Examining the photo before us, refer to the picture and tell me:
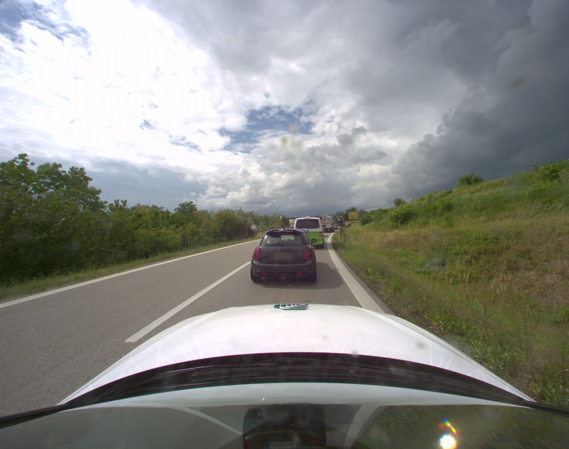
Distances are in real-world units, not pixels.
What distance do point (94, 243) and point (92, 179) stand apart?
26.4 feet

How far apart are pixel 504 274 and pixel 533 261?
0.67 metres

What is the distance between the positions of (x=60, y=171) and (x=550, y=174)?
37.3 m

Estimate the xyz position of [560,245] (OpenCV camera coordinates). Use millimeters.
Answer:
(6955, 552, 5440)

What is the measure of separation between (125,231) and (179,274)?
12.1m

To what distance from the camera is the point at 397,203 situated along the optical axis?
73.6 meters

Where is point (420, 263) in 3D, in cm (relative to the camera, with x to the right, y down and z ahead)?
(516, 155, 832)

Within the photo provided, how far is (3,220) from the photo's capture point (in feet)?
27.3

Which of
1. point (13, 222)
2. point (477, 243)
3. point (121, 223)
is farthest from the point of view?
point (121, 223)

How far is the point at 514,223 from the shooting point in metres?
8.00

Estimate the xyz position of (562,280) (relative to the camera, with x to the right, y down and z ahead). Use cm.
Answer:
(591, 122, 460)

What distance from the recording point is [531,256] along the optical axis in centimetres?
572

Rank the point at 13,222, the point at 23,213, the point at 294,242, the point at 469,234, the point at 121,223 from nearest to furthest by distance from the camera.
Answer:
1. the point at 294,242
2. the point at 469,234
3. the point at 13,222
4. the point at 23,213
5. the point at 121,223

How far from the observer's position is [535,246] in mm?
5911

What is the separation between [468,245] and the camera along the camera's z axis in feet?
24.9

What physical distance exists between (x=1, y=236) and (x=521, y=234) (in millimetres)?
18836

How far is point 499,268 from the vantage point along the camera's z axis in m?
6.16

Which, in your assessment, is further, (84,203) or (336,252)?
(84,203)

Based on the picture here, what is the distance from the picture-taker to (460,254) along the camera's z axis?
7700 millimetres

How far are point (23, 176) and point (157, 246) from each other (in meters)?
9.39

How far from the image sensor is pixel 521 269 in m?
5.67

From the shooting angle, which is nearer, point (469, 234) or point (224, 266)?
point (224, 266)

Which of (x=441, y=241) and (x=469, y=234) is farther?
(x=441, y=241)
